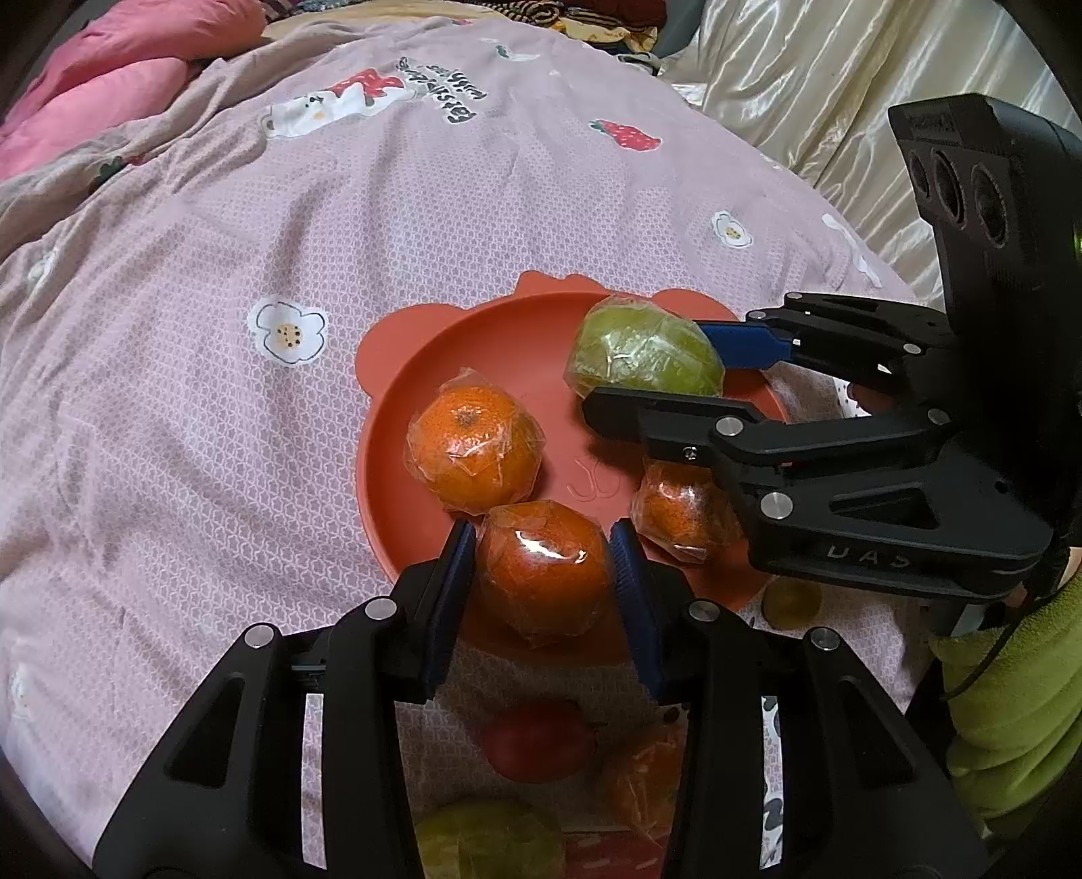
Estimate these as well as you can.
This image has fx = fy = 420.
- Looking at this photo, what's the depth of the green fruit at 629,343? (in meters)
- I'd say 0.126 meters.
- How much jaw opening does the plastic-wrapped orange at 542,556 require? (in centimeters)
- My estimate is 3.5 centimeters.
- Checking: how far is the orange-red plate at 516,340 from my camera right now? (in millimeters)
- About 157 millimeters.
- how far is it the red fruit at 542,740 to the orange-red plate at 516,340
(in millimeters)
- It's about 138 millimeters.
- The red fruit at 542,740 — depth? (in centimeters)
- Approximately 9.6 centimeters.
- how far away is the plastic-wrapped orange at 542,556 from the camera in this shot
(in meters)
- Roughly 0.100 meters from the viewpoint.
